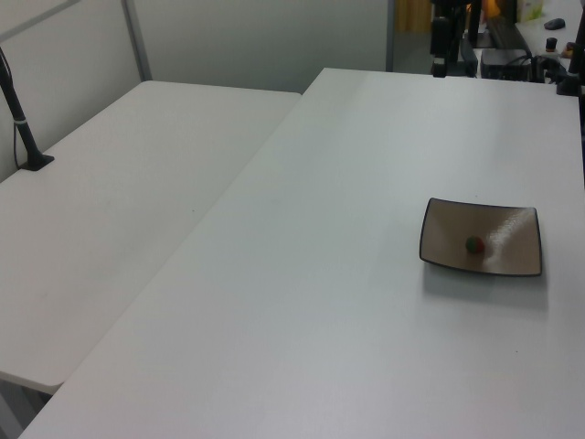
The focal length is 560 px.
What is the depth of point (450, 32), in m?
0.944
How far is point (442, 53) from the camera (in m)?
0.923
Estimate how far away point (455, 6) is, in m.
0.914
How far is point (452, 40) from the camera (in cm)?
93.8
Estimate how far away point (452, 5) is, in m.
0.914
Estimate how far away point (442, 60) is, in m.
0.947
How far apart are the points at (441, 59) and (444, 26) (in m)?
0.061
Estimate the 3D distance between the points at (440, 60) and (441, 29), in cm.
6.1
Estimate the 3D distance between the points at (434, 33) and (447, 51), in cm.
4.2
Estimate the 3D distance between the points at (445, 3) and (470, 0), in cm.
4.1
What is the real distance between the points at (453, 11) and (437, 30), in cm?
4.9
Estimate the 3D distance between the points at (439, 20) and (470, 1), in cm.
6.6
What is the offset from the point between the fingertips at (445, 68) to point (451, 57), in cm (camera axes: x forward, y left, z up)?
2.9, -1.8, 2.8
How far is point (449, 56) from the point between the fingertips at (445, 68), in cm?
4.4
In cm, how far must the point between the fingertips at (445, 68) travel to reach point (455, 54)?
4.6
